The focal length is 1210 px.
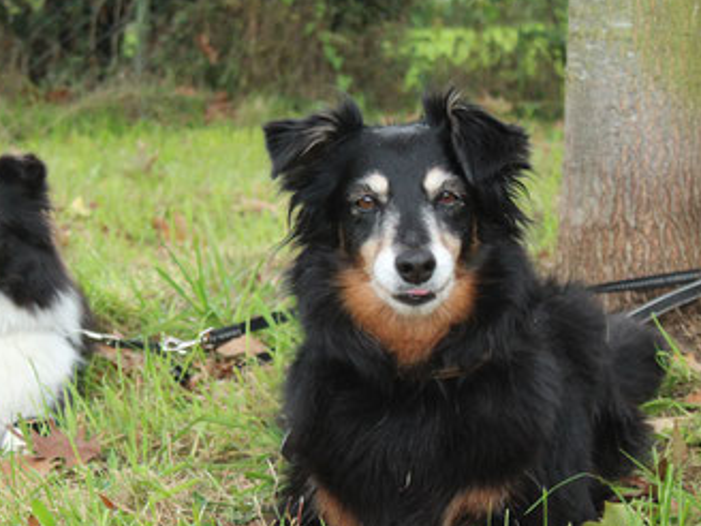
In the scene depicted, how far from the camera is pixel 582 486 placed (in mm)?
2941

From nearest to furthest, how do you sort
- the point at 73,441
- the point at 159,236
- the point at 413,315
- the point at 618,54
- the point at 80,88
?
the point at 413,315 < the point at 73,441 < the point at 618,54 < the point at 159,236 < the point at 80,88

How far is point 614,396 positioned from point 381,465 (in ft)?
2.66

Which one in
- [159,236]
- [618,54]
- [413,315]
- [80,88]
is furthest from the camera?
[80,88]

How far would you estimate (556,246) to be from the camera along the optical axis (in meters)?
4.42

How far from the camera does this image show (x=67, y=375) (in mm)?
3900

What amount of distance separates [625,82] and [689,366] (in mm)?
937

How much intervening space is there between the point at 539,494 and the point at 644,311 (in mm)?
1336

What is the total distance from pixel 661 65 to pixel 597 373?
125cm

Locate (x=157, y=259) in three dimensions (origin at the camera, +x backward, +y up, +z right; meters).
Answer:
(-5.15, 0.01, -0.83)

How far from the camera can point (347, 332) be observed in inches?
114

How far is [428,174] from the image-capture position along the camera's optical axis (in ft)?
9.35

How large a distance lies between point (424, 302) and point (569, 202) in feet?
5.29

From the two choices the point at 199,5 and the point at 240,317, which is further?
the point at 199,5

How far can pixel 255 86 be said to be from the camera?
9.03m

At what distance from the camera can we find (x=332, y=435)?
286 centimetres

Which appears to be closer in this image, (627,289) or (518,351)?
(518,351)

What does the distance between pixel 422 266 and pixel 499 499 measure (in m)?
0.56

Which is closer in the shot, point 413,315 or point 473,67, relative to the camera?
point 413,315

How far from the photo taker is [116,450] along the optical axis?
3397mm

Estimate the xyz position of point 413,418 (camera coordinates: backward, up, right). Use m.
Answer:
(-2.84, -0.36, 0.15)

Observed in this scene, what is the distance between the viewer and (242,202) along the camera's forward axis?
609cm

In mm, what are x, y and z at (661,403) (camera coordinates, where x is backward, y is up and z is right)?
(-3646, -411, 907)
